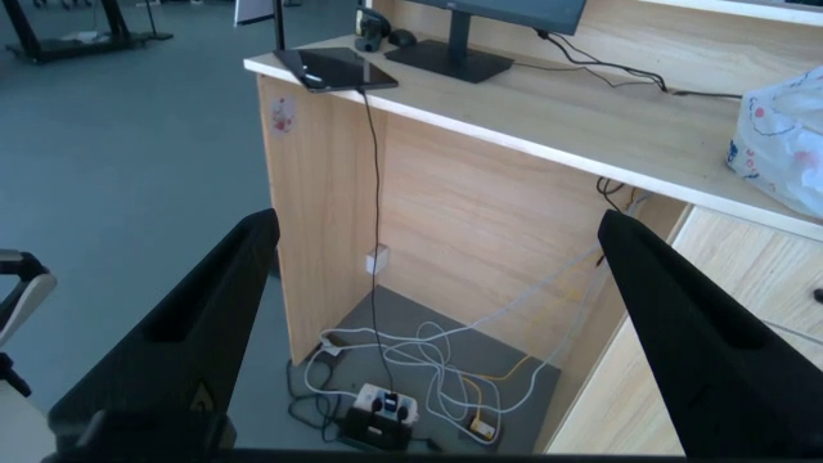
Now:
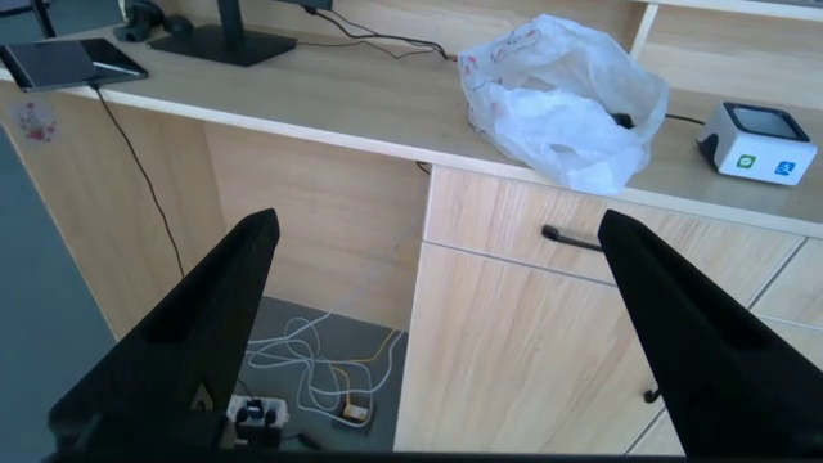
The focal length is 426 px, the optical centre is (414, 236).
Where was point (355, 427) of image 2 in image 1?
[481, 443]
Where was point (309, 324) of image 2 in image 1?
[446, 332]
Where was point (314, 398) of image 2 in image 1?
[443, 404]
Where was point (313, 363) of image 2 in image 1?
[443, 370]
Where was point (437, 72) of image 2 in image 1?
[662, 105]
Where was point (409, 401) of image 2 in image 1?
[570, 435]
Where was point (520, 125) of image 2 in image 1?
out of view
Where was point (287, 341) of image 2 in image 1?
[419, 343]
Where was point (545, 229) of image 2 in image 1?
[818, 293]
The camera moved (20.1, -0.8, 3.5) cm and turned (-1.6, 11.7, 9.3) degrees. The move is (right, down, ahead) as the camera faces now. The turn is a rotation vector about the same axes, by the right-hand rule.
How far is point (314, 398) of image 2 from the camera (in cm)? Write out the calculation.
Match in image 1: (443, 404)
Lens distortion: small
Without the rotation = (443, 404) rotated by (1.6, -11.7, -9.3) degrees = (382, 391)
Disparity in x = 382 - 314 = 68 px
Pixels from centre = 382 - 414 = -32 px
Depth = (focal length * move right - pixels from centre * move ahead) / disparity = (426 * 20.1 - (-32) * 3.5) / 68 = (8562.6 - (-112)) / 68 = 8674.6 / 68 = 127.6 cm
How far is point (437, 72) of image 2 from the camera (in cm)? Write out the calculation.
Match in image 1: (662, 105)
Lens distortion: small
Without the rotation = (662, 105) rotated by (1.6, -11.7, -9.3) degrees = (536, 75)
Disparity in x = 536 - 437 = 99 px
Pixels from centre = 536 - 414 = 122 px
Depth = (focal length * move right - pixels from centre * move ahead) / disparity = (426 * 20.1 - 122 * 3.5) / 99 = (8562.6 - 427) / 99 = 8135.6 / 99 = 82.2 cm
